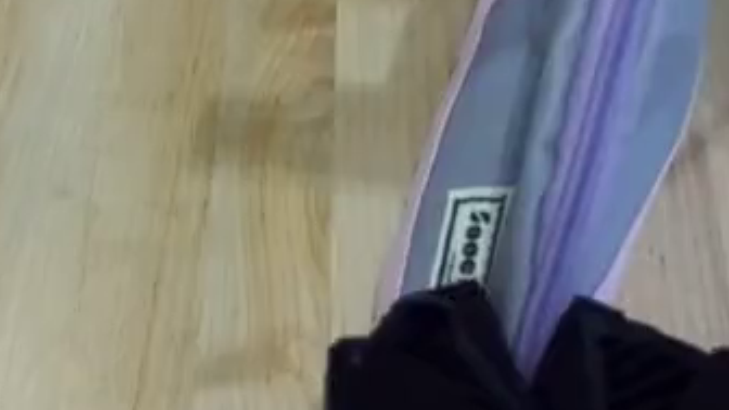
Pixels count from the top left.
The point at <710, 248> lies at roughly 28.3 centimeters from the camera.
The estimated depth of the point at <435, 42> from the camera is 32.3 centimeters.
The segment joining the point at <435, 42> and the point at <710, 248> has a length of 12.8 centimeters.
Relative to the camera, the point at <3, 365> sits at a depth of 26.5 centimeters.
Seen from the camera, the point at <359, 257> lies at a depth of 28.2 centimeters.
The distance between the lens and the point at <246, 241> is 28.5 centimeters.
